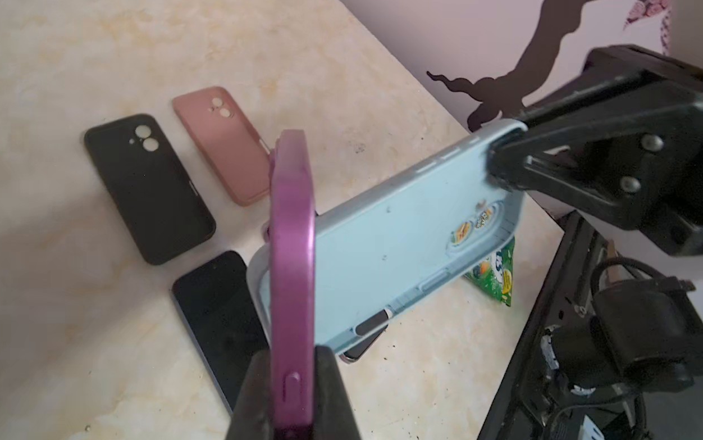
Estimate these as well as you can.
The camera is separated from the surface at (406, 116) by 0.637 metres.
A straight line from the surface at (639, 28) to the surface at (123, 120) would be 0.710 metres long.
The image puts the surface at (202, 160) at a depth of 0.391 metres.
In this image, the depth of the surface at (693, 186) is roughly 0.197 metres.
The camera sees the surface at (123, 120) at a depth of 0.352 metres.
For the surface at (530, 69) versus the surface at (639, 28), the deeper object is the surface at (530, 69).
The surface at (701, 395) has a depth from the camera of 0.650 metres.
